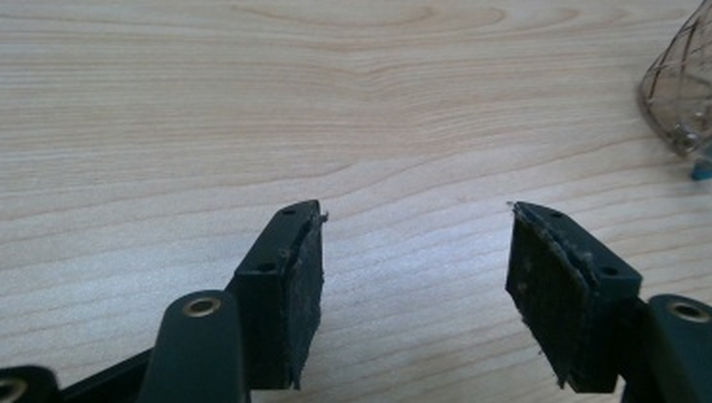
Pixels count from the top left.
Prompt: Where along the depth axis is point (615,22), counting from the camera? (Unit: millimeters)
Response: 237 mm.

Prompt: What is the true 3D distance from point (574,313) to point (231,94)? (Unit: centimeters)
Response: 13.9 cm.

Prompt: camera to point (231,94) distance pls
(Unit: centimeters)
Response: 16.3 cm.

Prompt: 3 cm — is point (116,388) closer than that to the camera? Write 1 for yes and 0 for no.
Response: 0

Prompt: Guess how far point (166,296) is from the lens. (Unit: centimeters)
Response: 11.7 cm.

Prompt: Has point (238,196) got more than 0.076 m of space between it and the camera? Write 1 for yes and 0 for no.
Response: 1

